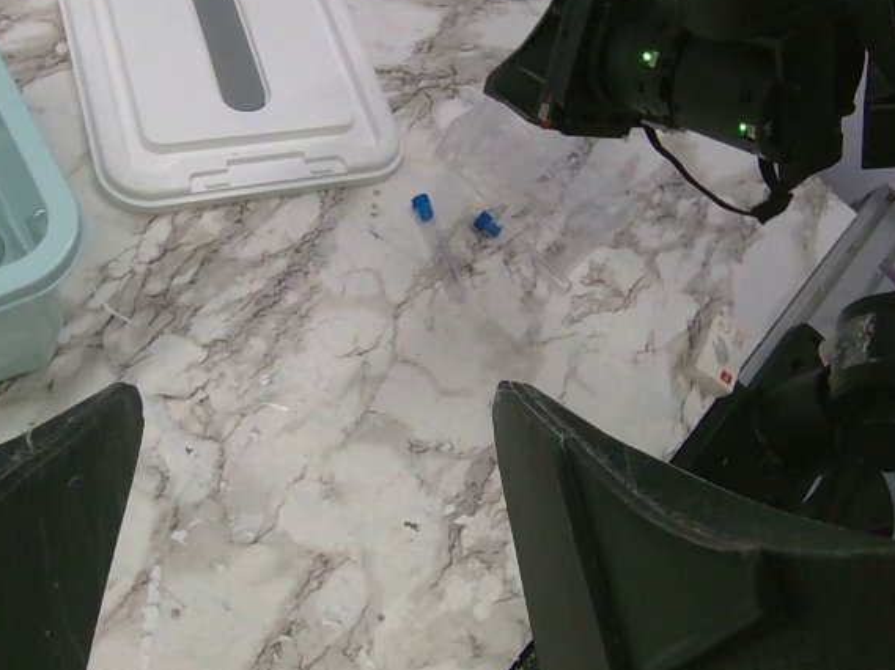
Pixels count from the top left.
[request] Would sliding the white lid at (238, 123) a little leftward in the image bring it nearer to the blue cap at (423, 209)?
(A) yes
(B) no
[reply] B
[request] If someone behind the camera can't find the white lid at (238, 123), should I say check to the left or right of the blue cap at (423, 209)?
(A) left
(B) right
[reply] A
